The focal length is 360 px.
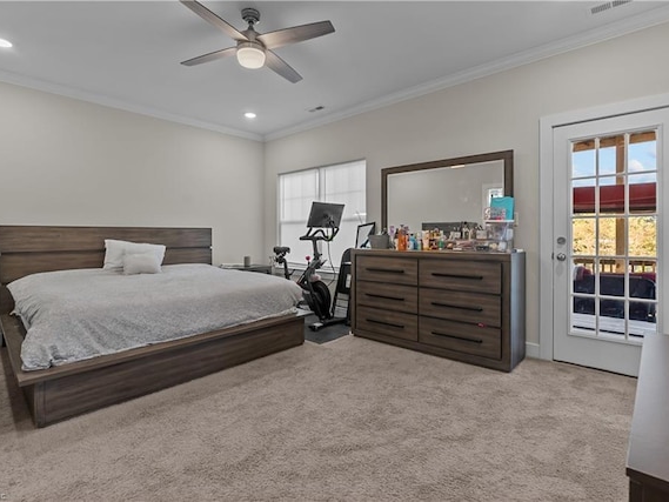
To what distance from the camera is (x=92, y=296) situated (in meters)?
2.46

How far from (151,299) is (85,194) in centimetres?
233

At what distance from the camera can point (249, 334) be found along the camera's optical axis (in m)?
3.09

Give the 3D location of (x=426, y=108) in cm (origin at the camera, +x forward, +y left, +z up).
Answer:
(380, -98, 152)

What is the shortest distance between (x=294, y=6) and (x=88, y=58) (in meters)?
2.06

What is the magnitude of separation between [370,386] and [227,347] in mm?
1200

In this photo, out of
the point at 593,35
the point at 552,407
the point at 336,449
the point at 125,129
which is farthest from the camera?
the point at 125,129

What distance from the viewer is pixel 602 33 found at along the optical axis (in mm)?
2707

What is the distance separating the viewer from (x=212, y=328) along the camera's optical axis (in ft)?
9.26

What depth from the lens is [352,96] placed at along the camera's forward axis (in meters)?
4.13

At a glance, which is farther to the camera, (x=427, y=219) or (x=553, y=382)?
(x=427, y=219)

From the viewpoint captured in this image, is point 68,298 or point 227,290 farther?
point 227,290

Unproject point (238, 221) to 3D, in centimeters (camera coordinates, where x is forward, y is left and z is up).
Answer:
(553, 147, 45)

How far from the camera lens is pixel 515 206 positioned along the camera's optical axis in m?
3.20

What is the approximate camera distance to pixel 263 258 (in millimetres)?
5894

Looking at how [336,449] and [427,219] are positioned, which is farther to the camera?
[427,219]

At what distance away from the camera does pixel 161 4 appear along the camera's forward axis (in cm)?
250

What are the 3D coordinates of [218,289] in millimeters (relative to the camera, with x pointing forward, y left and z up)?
(2961, 952, -318)

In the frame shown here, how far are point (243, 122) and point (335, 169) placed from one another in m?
1.51

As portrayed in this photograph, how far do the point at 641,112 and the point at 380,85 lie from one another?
89.4 inches

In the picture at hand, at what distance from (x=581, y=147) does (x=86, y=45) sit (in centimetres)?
417

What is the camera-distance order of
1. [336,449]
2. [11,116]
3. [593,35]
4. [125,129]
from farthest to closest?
[125,129] → [11,116] → [593,35] → [336,449]

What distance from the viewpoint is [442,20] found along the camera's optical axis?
266 cm
